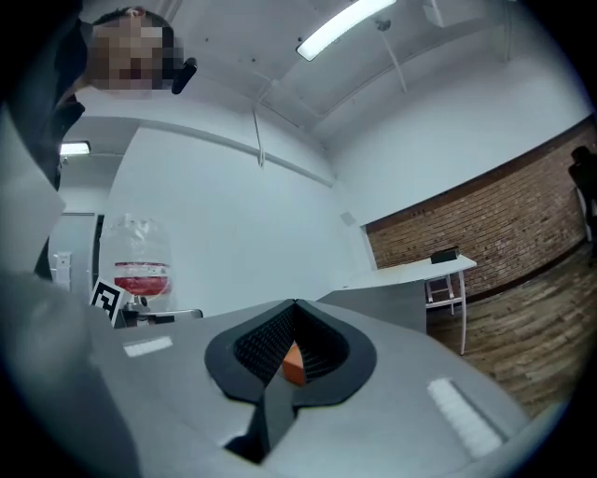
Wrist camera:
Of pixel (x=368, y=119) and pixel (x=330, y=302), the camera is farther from pixel (x=368, y=119).
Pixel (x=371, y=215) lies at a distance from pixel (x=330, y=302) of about 4.3ft.
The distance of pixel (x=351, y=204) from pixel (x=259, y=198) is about 4.5ft.
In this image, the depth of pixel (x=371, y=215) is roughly 5.7ft.
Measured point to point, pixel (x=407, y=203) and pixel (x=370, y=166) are 2.3ft apart.
